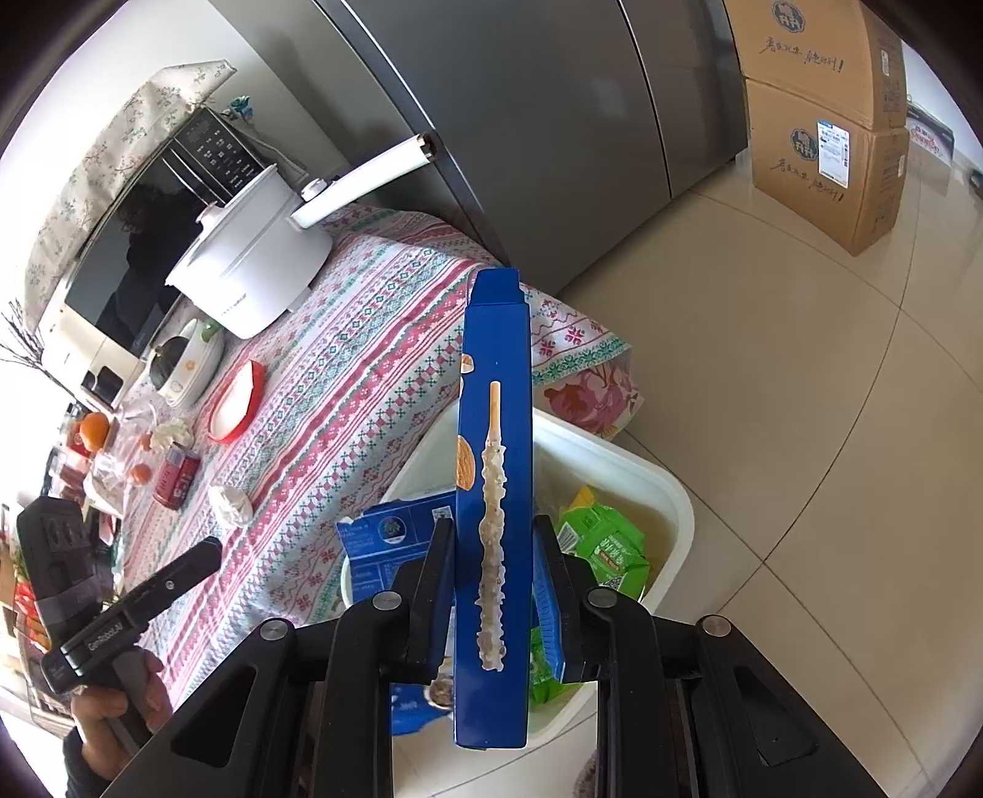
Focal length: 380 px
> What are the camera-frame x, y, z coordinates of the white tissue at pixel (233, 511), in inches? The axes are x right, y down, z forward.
(-9.8, 3.0, 11.6)
